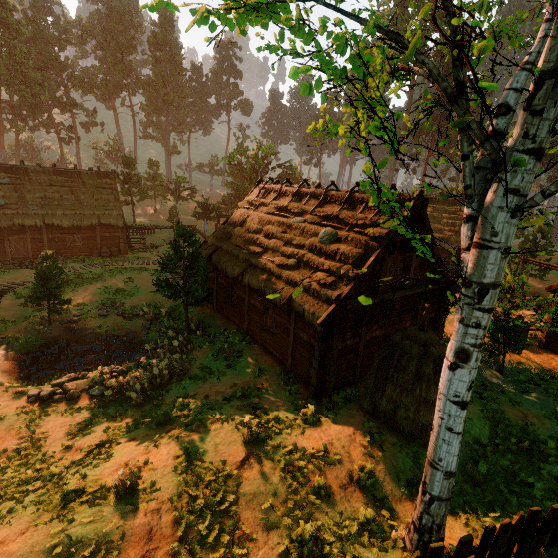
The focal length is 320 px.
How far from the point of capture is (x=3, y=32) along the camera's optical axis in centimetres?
4275

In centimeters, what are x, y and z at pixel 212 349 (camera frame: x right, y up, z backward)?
(-335, -356, -1657)

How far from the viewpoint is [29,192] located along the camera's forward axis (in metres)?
28.9

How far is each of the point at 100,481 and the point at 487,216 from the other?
10.2m

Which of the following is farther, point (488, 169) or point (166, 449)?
point (166, 449)

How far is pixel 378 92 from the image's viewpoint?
4.65m

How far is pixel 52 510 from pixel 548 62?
11814 mm

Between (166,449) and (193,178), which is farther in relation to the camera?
(193,178)

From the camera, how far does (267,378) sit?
13.6 m

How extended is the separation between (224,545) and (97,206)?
3185cm

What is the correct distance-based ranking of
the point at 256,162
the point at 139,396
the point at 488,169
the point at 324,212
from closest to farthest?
the point at 488,169, the point at 139,396, the point at 324,212, the point at 256,162

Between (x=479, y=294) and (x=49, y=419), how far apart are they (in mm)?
14653

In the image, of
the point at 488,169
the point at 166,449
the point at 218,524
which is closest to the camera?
the point at 488,169

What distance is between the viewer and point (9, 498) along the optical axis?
805 centimetres

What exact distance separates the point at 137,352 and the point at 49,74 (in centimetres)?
5439

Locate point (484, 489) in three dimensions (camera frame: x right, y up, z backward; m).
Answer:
(5.67, -5.77, -8.66)

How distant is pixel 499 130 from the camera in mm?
5305

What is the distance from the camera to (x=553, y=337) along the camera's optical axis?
17.3 metres

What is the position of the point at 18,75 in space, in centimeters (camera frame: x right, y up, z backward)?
(-3473, 2732, -4354)

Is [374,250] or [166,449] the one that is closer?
[166,449]

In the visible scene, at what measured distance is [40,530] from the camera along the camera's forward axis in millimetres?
6855

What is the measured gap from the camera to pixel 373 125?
3987 millimetres

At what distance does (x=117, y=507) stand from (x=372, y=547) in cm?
552
